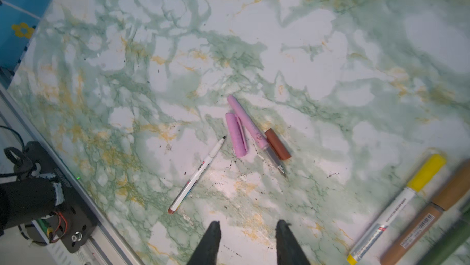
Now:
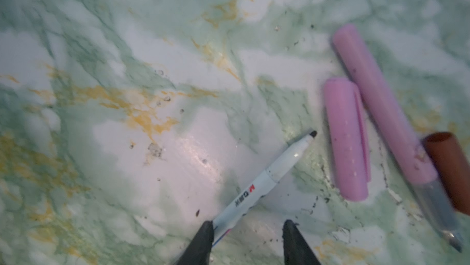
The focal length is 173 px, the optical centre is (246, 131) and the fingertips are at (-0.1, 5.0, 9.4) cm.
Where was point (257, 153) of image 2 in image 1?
[207, 144]
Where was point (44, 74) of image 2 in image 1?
[130, 121]
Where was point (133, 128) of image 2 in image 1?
[161, 139]
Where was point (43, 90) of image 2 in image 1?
[129, 127]
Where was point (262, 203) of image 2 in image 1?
[210, 166]
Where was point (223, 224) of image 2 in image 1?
[195, 178]
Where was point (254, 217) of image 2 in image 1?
[207, 173]
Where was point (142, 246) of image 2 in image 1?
[162, 193]
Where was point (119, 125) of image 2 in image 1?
[156, 138]
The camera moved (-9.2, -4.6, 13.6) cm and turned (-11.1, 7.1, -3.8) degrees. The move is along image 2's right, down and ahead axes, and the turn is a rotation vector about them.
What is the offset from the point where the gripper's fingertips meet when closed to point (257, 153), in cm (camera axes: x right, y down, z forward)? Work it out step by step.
In image 1: (207, 144)
Lens distortion: small
Corrected for the turn = (207, 144) rotated by (11.1, -7.1, 3.8) degrees = (184, 107)
Parallax in x = 184 − 257 = -73 px
Pixels from centre = 184 − 246 = -62 px
Depth = (focal length × move right − pixels from centre × move ahead) / parallax = (173 × (-9.2) − (-62) × 13.6) / (-73) = (-1591.6 − (-843.2)) / (-73) = -748.4 / (-73) = 10.3 cm
Right of the camera = (x − centre x) × depth / focal length = (257 − 246) × 10.3 / 173 = 0.7 cm
Down from the camera = (y − centre y) × depth / focal length = (153 − 131) × 10.3 / 173 = 1.3 cm
Offset = (right, down, depth) − fingertips = (0.7, 1.3, 10.3) − (-0.1, 5.0, 9.4) = (0.8, -3.7, 0.9) cm
Is that point where the fingertips would close? no
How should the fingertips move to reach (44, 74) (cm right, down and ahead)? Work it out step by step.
In image 1: (130, 121)
Lens distortion: small
Corrected for the turn = (130, 121) rotated by (11.1, -7.1, 3.8) degrees = (93, 74)
Parallax in x = 93 − 44 = 49 px
Pixels from centre = 93 − 246 = -153 px
Depth = (focal length × move right − pixels from centre × move ahead) / parallax = (173 × (-9.2) − (-153) × 13.6) / 49 = (-1591.6 − (-2080.8)) / 49 = 489.2 / 49 = 10.0 cm
Right of the camera ≈ -11.8 cm
Down from the camera ≈ -3.1 cm
Offset = (right, down, depth) − fingertips = (-11.8, -3.1, 10.0) − (-0.1, 5.0, 9.4) = (-11.7, -8.1, 0.6) cm
Is that point where the fingertips would close? no
